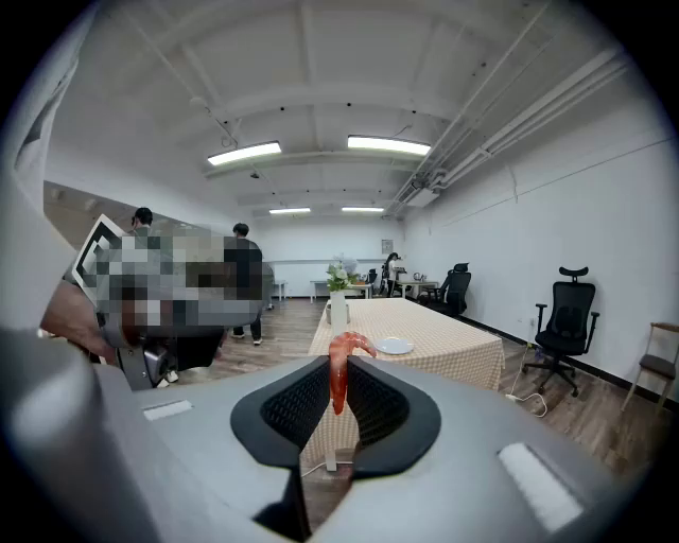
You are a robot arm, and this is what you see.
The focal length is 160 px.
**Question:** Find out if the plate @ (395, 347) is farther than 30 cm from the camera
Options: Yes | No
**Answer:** Yes

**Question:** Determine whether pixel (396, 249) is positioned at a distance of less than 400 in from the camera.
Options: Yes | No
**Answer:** Yes

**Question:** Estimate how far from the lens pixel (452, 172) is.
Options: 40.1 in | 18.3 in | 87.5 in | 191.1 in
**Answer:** 87.5 in

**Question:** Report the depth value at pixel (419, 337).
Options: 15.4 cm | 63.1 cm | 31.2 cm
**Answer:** 63.1 cm

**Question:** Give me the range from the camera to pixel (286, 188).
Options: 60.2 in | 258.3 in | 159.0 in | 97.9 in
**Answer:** 159.0 in

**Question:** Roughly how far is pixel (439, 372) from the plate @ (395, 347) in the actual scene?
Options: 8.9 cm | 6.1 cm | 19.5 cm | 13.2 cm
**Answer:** 19.5 cm

